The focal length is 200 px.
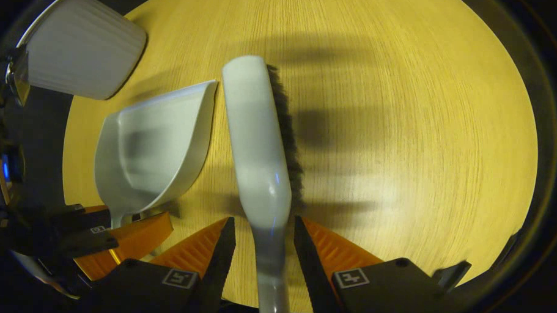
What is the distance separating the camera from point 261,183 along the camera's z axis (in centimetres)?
11.9

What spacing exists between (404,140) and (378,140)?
0.024 meters

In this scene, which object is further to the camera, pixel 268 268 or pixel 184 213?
pixel 184 213

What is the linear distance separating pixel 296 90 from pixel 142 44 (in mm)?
246

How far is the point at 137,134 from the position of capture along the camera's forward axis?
0.606 feet

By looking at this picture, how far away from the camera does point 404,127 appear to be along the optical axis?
13.2 cm

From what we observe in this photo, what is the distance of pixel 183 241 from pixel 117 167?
176mm

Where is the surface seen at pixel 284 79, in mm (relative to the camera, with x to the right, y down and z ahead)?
(6, -73, 153)

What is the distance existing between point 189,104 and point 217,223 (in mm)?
126

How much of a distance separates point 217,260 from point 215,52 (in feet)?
0.671

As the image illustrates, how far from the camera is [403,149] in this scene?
133 millimetres

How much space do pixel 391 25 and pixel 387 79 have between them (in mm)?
79

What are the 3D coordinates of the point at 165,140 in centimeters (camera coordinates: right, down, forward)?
(-11.5, -1.7, 17.5)

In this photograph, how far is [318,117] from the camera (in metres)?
0.147

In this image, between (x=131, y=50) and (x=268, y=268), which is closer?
(x=268, y=268)

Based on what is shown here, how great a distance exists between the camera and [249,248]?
161 millimetres

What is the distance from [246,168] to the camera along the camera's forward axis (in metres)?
0.121

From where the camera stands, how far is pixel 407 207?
132 mm

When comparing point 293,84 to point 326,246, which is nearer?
point 326,246

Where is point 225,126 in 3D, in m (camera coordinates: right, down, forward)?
(-0.047, -0.030, 0.165)

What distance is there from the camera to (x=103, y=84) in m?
0.167
